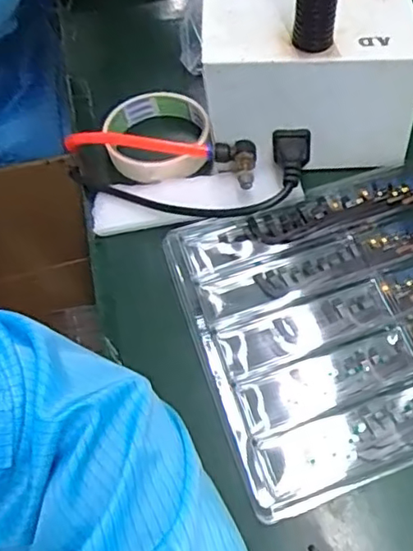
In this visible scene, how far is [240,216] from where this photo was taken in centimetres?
43.2

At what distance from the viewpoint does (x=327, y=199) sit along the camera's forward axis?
438 millimetres

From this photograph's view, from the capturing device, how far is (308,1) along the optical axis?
0.369m

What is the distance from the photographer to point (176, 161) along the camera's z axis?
47.0 centimetres

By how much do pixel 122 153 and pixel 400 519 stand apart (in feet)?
1.159

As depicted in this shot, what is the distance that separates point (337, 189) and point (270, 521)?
0.255m

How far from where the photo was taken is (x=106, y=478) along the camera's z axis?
287 millimetres

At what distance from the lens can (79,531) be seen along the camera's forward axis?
281 mm

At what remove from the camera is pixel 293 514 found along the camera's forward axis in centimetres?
31.7

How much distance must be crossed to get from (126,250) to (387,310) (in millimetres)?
204

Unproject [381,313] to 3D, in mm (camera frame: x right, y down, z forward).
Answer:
(124, 27, 379)

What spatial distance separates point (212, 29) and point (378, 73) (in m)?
0.122

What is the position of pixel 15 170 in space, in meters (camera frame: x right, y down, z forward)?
(-0.232, -0.129, 0.784)

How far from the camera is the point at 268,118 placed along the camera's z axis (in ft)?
1.426

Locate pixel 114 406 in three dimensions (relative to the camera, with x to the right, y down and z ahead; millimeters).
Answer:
(-45, 69, 299)

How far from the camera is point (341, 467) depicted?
1.070 ft
